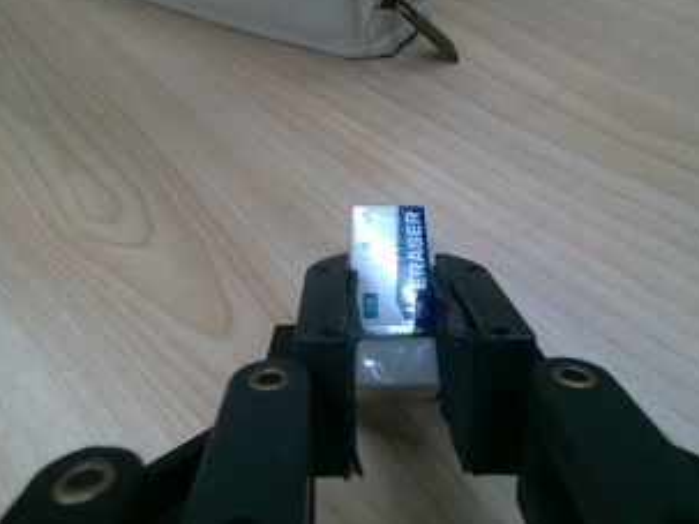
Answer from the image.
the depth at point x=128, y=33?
185 mm
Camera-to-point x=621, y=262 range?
124 mm
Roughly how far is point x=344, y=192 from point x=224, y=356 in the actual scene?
55 mm
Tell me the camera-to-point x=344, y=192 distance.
140 mm
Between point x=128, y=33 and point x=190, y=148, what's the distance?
69 mm
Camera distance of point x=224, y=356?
117 mm
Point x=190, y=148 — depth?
152 mm
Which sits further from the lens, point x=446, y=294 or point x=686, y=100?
point x=686, y=100
